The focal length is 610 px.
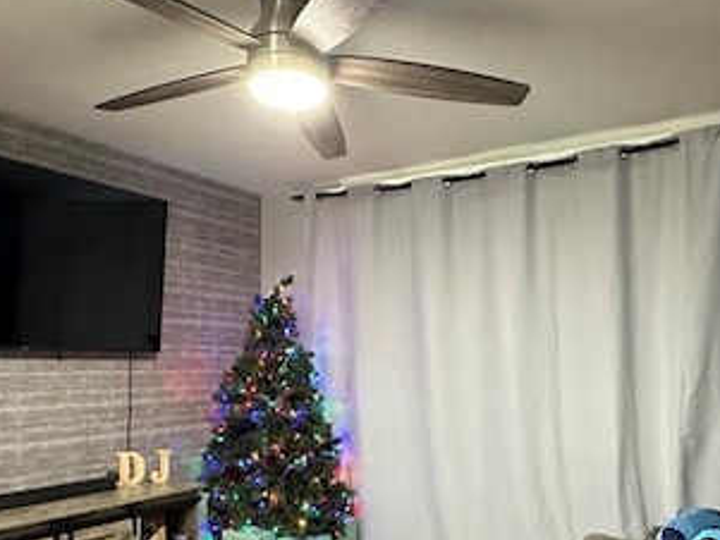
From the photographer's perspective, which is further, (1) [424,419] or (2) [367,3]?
(1) [424,419]

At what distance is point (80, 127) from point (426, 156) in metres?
1.72

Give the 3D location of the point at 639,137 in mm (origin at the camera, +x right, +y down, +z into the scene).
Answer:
(1323, -584, 2959)

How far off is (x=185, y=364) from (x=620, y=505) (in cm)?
255

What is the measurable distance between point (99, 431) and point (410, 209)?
2.07m

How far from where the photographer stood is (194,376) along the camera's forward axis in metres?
3.72

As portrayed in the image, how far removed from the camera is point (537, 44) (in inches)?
87.8

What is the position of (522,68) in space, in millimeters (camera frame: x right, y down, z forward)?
(613, -708, 2408)

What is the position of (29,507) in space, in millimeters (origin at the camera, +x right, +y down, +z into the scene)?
(-1433, 1055, 2580)

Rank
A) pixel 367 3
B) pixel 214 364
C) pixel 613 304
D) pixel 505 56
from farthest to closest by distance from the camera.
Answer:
pixel 214 364 > pixel 613 304 > pixel 505 56 > pixel 367 3

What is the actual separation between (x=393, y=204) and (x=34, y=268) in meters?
1.85

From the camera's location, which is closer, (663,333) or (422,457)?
(663,333)

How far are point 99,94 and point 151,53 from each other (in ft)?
1.74

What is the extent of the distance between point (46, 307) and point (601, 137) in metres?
2.75

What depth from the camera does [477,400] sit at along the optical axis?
3189mm

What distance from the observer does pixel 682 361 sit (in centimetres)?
261

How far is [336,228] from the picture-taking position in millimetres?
3810

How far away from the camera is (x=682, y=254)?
107 inches

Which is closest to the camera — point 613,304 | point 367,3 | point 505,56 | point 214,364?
point 367,3

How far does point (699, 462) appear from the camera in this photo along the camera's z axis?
253cm

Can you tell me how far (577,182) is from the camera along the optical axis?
3.07 metres

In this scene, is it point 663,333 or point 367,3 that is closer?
point 367,3

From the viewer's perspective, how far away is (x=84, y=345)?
308cm
